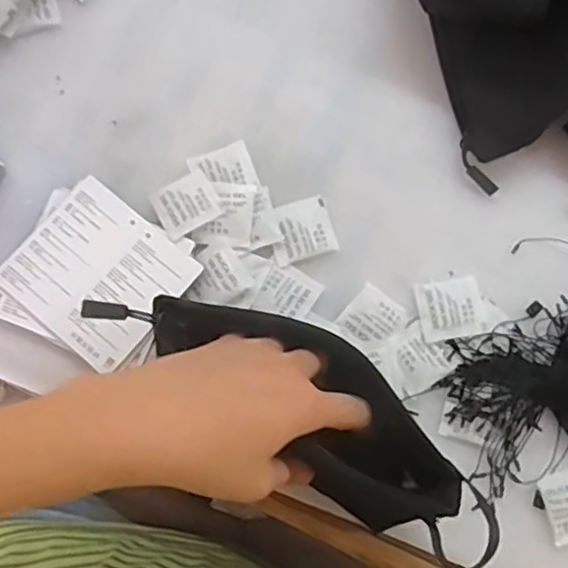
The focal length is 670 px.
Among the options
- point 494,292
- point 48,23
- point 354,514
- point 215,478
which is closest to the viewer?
point 215,478

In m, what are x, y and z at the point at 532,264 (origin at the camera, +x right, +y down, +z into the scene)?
(0.164, -0.013, 0.435)

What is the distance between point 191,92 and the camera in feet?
1.518

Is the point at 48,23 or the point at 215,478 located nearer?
the point at 215,478

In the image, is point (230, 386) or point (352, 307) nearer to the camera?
point (230, 386)

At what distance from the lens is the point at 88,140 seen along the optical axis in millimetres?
456

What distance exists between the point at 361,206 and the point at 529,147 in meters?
0.120

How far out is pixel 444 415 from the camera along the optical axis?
16.23 inches

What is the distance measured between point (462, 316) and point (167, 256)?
0.192 metres

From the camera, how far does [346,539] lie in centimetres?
40.9

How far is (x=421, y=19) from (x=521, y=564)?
36.6 cm

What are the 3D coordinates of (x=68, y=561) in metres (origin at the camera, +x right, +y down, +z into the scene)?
(-0.133, 0.171, 0.414)

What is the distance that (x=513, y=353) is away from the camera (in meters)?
0.414

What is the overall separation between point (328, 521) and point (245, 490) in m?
0.117

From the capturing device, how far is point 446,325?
1.384 feet

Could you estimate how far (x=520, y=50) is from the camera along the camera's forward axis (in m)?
0.415

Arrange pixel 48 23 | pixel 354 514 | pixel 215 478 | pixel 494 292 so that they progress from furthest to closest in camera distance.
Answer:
pixel 48 23 → pixel 494 292 → pixel 354 514 → pixel 215 478

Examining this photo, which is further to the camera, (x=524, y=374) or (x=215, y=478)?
(x=524, y=374)

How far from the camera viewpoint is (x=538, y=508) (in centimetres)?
40.0

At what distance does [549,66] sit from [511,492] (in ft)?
0.872

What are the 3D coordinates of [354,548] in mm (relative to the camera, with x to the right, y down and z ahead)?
(44, 163, 407)

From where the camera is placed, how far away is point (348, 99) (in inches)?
18.21

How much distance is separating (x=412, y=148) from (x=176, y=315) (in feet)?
0.667
